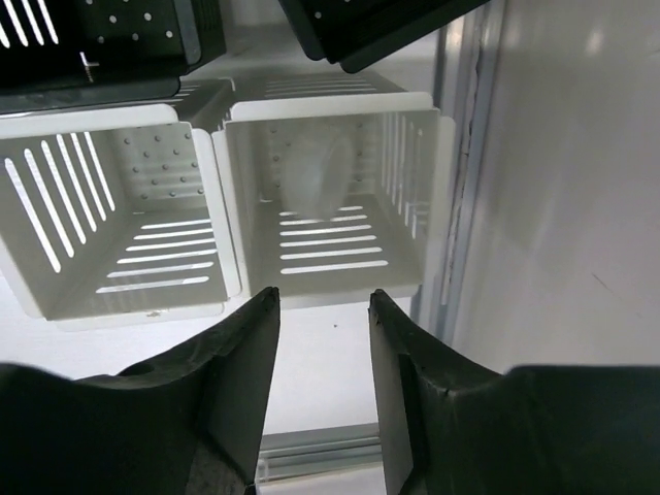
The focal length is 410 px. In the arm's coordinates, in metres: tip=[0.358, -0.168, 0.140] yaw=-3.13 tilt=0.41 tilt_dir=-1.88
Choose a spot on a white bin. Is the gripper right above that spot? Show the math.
White bin: at (340, 278)
Going straight down, the gripper lands at: (305, 192)
Offset right in the image ≈ 0.011 m
Offset up in the image ≈ -0.012 m
Image right, in the arm's axes = (cos(yaw), sin(yaw)) = (cos(-3.13), sin(-3.13)) = (-1.000, -0.012)
Image up, in the arm's axes = (-sin(yaw), cos(yaw)) = (0.012, -1.000)
Move = offset right * image right + offset up * image up = 0.011 * (-1.000, -0.012) + (-0.012) * (0.012, -1.000) = (-0.011, 0.012) m
New position = tip + move = (0.358, -0.168) + (-0.011, 0.012) = (0.347, -0.156) m
Distance to move = sqrt((-0.011)^2 + 0.012^2) = 0.016 m
Lined up (within 0.02 m)? 0.016 < 0.02, so yes
